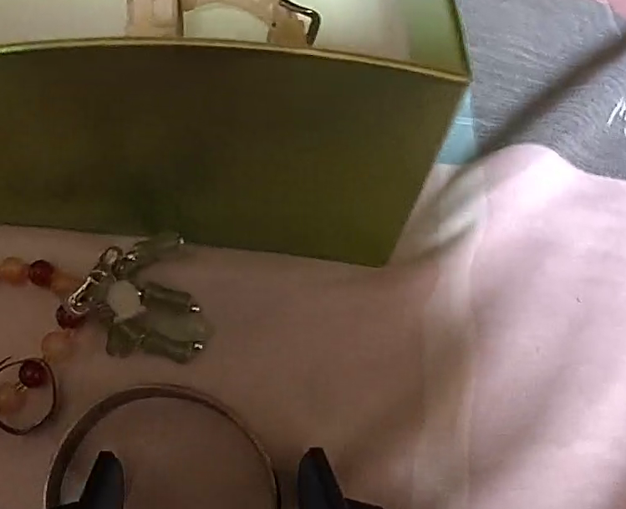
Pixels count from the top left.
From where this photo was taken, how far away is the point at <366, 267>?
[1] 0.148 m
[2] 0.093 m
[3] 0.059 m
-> 1
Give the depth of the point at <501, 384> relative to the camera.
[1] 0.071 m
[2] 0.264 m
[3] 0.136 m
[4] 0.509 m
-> 3
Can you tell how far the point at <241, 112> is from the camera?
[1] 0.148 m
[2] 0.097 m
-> 2
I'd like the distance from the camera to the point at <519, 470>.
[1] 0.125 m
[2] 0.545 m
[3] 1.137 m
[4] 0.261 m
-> 1
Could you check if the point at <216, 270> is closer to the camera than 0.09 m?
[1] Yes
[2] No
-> 2
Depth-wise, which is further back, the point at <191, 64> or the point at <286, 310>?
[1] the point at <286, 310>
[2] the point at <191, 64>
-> 1
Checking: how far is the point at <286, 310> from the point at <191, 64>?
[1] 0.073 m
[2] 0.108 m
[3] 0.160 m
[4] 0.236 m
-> 1
